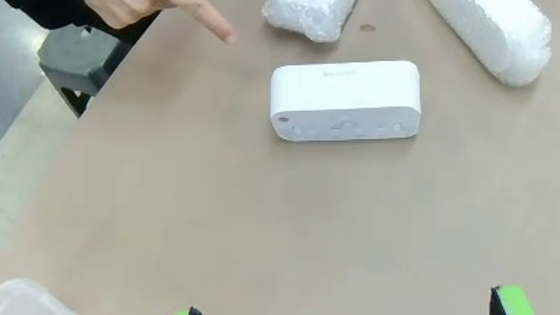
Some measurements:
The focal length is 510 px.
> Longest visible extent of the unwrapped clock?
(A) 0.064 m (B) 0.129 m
(B)
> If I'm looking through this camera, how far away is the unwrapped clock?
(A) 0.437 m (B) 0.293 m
(A)
